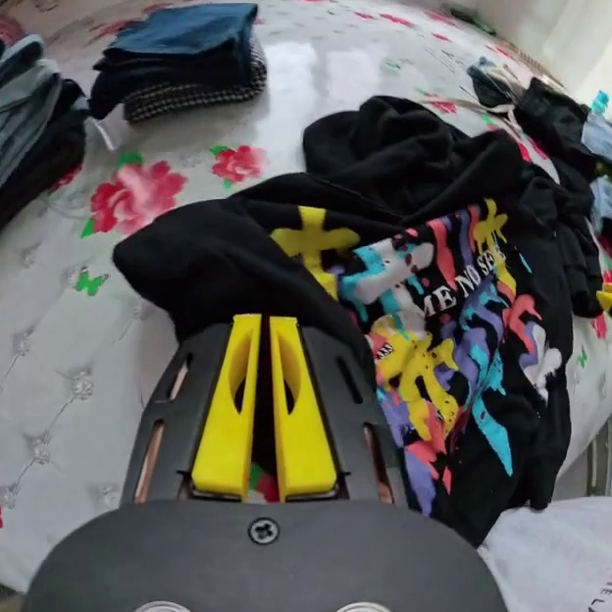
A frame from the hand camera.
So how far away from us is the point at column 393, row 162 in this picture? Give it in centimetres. Somewhere near 40.3 centimetres.
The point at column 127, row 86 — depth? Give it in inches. It's about 15.5 inches away.
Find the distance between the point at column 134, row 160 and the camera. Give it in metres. The point at column 134, row 160 sits about 0.469 metres away.
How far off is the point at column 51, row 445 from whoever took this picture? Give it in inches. The point at column 51, row 445 sits about 11.5 inches away.
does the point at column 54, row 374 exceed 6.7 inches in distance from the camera yes
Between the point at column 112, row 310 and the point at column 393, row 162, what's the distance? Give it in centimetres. approx 51.3 centimetres
